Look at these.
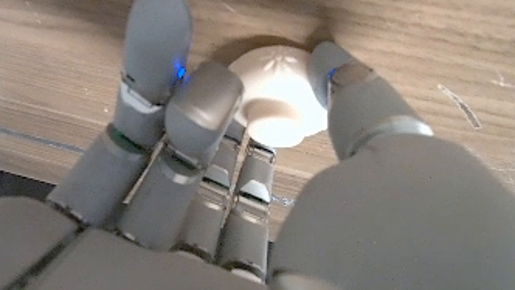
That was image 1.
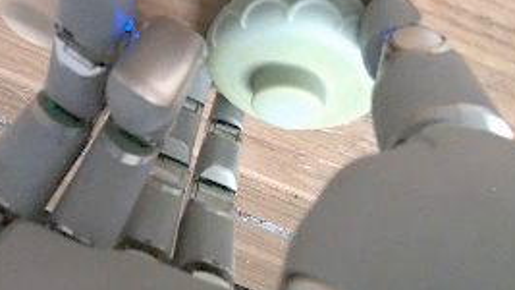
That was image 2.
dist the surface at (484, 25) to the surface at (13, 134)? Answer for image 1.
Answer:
Roughly 40 centimetres.
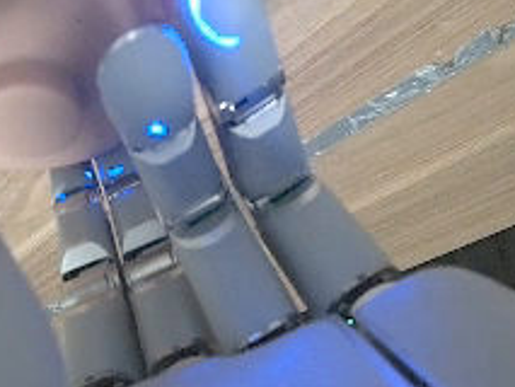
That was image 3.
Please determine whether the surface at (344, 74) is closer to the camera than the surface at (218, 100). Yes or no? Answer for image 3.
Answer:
No
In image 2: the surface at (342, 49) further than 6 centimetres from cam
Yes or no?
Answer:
Yes
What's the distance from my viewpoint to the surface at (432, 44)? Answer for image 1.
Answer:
Close to 13 centimetres.
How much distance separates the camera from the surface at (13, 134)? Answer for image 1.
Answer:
It's roughly 34 centimetres from the lens.
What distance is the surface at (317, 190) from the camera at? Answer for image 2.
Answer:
Maybe 27 centimetres.
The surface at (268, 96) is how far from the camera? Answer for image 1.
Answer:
I'd say 14 centimetres.
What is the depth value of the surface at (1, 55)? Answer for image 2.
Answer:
22 centimetres from the camera.
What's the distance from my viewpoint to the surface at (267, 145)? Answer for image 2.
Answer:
I'd say 24 centimetres.
